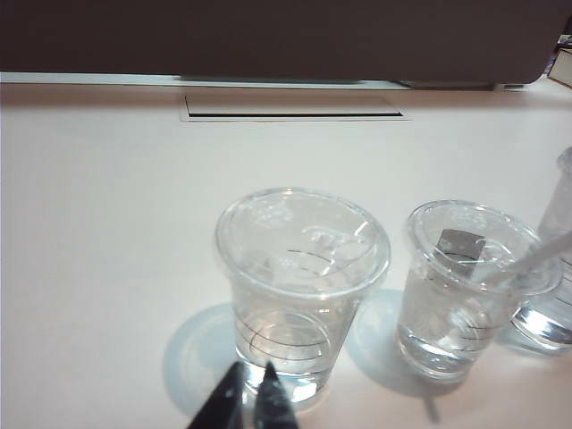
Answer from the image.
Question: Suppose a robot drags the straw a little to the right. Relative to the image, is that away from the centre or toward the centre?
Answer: away from the centre

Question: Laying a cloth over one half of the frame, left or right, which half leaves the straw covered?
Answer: right

